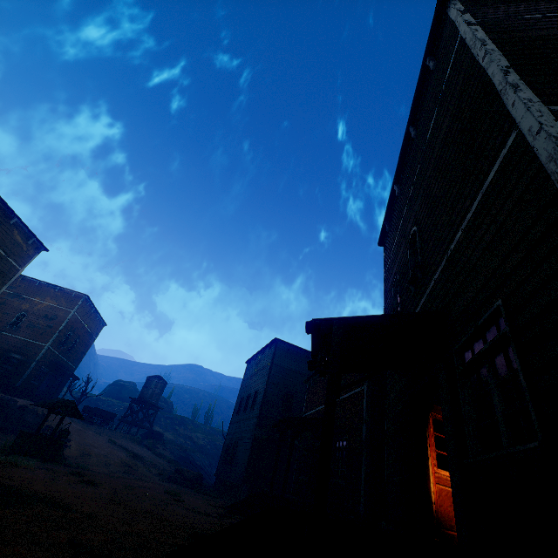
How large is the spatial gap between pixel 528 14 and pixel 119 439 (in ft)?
116

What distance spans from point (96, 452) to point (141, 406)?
16.9 meters

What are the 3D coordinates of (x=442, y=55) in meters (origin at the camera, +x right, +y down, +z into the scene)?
(3.91, -5.35, 6.68)

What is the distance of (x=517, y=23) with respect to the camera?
199 inches

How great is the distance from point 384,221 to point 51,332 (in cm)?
3298

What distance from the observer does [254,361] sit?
27.8 meters

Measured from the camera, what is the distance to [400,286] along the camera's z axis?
8469 millimetres

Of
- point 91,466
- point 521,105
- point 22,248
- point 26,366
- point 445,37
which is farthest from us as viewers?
point 26,366

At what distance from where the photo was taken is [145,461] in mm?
22000

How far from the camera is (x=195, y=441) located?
41594 millimetres

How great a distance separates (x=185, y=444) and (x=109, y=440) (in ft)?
62.7

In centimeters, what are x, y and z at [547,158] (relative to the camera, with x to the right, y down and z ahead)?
(259, -116, 268)

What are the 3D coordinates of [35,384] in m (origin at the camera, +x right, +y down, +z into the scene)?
(-24.06, 10.46, 27.55)

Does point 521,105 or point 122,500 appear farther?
point 122,500

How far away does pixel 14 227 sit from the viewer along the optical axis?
17734 mm

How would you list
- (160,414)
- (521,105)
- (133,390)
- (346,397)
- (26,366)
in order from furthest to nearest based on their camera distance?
(133,390) → (160,414) → (26,366) → (346,397) → (521,105)

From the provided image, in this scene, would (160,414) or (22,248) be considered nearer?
(22,248)

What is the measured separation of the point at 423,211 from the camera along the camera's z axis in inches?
272

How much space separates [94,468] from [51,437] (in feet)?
13.4

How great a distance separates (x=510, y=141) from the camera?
3373 mm

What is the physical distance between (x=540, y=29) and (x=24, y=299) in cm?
4022

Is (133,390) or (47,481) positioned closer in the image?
(47,481)

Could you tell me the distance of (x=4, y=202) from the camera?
1666 cm
